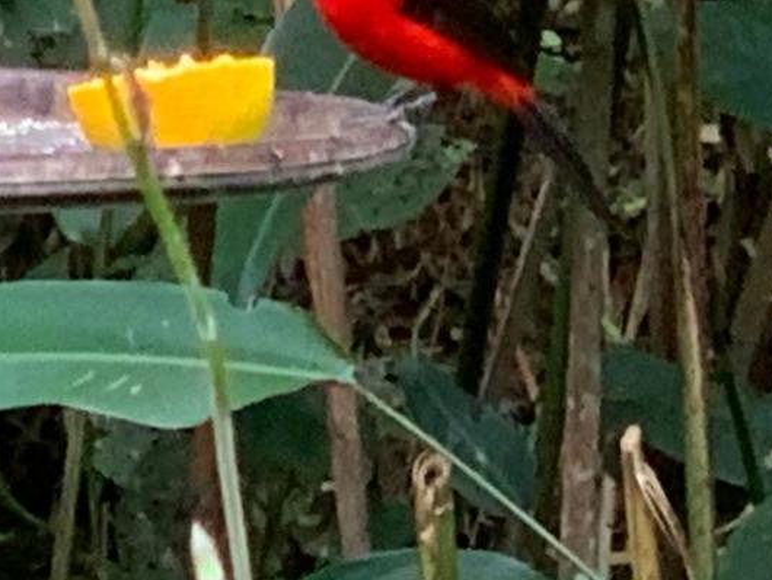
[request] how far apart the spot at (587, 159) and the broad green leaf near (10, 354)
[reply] roughly 0.37 meters
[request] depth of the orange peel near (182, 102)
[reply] roughly 1.35 meters
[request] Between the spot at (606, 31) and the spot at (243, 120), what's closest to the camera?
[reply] the spot at (243, 120)
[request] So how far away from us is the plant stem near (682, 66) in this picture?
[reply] roughly 1.78 meters
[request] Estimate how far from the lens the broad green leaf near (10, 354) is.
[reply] roughly 1.81 meters
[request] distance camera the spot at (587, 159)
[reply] roughly 2.00 meters
